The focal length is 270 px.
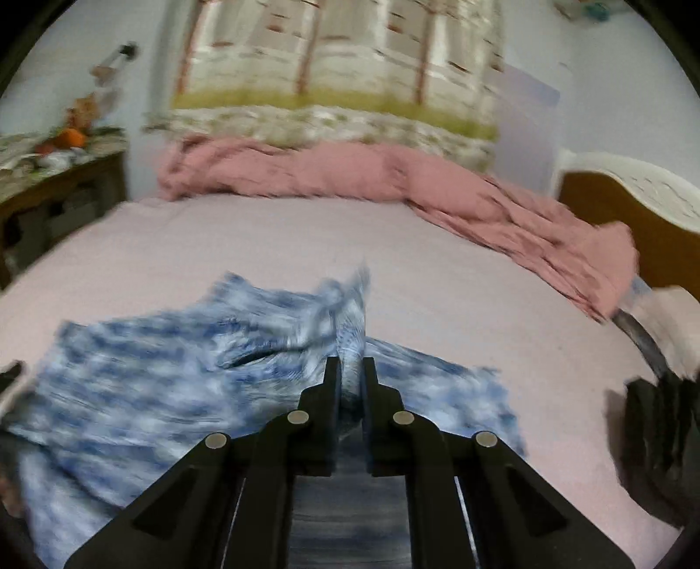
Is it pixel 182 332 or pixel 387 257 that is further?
pixel 387 257

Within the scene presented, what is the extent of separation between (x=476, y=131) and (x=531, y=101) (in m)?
0.453

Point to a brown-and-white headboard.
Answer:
[634, 205]

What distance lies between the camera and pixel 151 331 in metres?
0.278

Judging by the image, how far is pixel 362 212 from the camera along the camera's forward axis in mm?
771

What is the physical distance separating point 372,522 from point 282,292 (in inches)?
12.65

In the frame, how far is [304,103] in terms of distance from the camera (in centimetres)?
90.8

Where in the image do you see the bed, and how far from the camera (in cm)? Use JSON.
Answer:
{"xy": [437, 271], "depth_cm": 51.0}

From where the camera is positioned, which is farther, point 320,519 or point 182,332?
point 182,332

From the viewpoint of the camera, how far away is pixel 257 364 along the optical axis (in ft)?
0.881

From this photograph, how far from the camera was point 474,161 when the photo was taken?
1.028 meters

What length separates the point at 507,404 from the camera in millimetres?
245

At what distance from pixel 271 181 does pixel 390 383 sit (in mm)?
759

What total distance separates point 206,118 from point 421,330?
1.162 meters

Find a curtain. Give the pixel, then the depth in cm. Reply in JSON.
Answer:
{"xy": [333, 66], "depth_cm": 78.0}

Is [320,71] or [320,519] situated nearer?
[320,519]

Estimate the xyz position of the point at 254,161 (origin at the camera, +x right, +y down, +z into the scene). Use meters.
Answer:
(-0.328, -0.467, 0.817)

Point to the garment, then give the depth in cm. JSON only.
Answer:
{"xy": [175, 380], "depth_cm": 22.9}

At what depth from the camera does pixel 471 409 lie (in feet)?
0.814

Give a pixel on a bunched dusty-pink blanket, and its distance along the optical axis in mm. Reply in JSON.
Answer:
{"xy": [393, 183], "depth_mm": 856}

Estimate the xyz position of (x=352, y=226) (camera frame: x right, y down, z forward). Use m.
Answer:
(0.009, -0.173, 0.662)

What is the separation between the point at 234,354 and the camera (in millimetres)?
274
